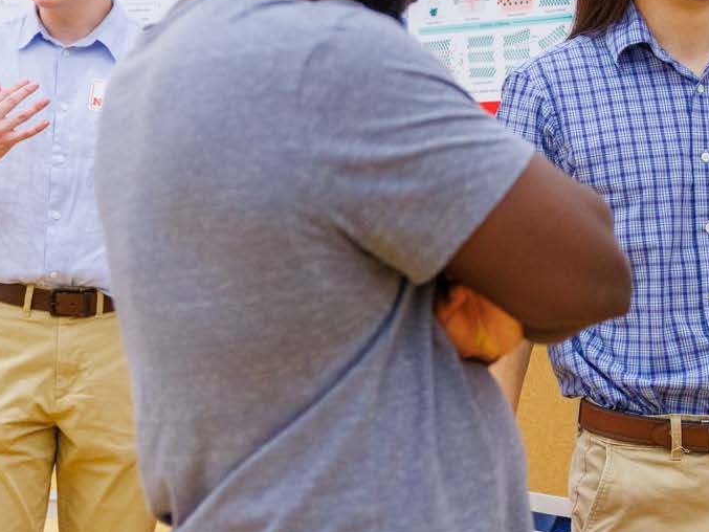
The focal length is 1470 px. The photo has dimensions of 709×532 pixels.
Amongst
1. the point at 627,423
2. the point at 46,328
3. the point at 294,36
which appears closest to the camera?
the point at 294,36

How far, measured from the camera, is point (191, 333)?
1.15 m

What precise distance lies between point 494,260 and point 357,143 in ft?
0.47

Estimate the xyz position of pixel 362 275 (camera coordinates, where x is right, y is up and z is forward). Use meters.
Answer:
(0.01, -0.01, 1.13)

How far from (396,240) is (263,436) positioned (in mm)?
186

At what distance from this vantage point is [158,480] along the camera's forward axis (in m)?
1.23

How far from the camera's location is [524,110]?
2.27m

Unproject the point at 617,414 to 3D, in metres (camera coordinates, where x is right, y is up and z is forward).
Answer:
(0.39, -0.22, 2.18)

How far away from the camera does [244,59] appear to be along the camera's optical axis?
3.61 feet

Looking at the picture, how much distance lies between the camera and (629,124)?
2.21 metres

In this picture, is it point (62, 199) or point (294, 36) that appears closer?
point (294, 36)

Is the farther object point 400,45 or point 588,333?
point 588,333

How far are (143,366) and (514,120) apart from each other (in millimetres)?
1165

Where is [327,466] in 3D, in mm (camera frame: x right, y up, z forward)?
(-19, -151, 1136)

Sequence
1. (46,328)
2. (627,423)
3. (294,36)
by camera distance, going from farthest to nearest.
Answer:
(46,328)
(627,423)
(294,36)

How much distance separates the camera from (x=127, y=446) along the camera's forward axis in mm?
3084

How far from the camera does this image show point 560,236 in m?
1.15

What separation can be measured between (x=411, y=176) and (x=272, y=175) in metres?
0.10

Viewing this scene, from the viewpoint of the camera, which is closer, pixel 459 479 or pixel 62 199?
pixel 459 479

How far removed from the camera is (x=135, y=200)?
116cm

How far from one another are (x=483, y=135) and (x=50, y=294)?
2063 mm

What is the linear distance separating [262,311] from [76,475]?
2.13 m

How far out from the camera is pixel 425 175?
3.57 feet
